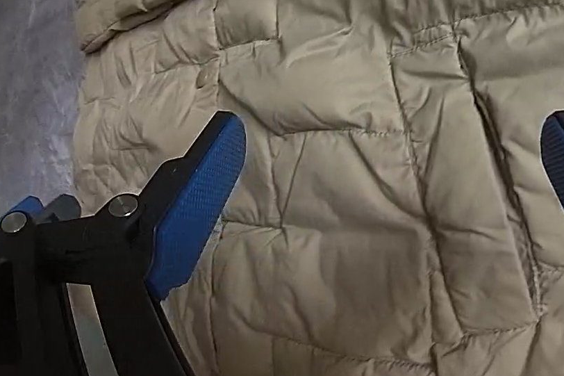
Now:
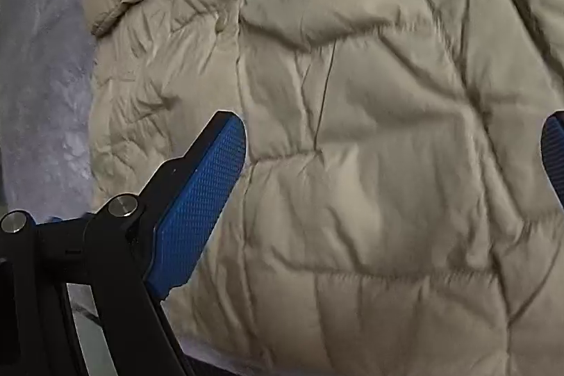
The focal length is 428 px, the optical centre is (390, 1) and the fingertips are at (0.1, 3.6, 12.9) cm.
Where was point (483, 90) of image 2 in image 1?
[440, 218]
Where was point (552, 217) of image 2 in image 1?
[490, 335]
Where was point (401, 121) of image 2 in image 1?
[361, 225]
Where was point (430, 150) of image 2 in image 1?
[385, 257]
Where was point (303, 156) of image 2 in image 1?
[270, 229]
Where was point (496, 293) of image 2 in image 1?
out of view
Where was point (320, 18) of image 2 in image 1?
[293, 108]
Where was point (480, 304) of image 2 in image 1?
out of view
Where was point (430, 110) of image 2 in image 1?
[388, 222]
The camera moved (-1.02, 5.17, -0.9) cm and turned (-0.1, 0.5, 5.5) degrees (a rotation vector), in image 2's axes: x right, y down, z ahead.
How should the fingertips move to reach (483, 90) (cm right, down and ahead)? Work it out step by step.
Match in image 1: (440, 218)
Lens distortion: too large to triangulate
Depth by eye ≈ 17.7 cm
Right of the camera ≈ 4.0 cm
Down from the camera ≈ 3.8 cm
From the fingertips = (right, down, depth) − fingertips = (4.0, 3.8, 17.7) − (0.1, 3.6, 12.9) = (3.9, 0.2, 4.8) cm
Would the fingertips close on that exact spot? no
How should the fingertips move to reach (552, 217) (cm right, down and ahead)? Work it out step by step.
Match in image 1: (490, 335)
Lens distortion: too large to triangulate
Depth by eye ≈ 14.8 cm
Right of the camera ≈ 6.5 cm
Down from the camera ≈ 8.8 cm
From the fingertips = (right, down, depth) − fingertips = (6.5, 8.8, 14.8) − (0.1, 3.6, 12.9) = (6.4, 5.2, 1.9) cm
Would the fingertips close on that exact spot? no
